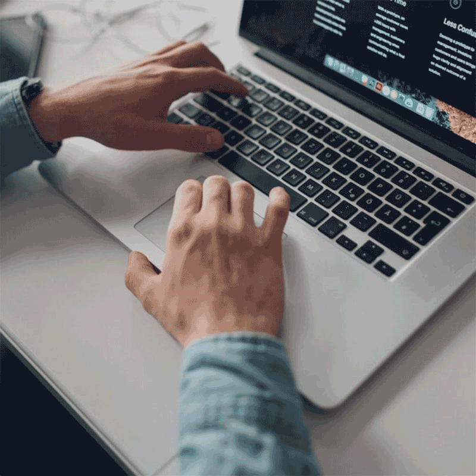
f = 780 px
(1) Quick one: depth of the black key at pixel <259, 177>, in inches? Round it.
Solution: 26 in or so.
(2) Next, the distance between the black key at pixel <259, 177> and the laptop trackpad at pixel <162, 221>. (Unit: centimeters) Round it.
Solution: They're about 9 cm apart.
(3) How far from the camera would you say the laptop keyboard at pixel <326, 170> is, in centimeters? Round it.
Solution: Its depth is about 67 cm.
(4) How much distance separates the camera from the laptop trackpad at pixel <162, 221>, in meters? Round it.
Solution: It's 0.65 m away.
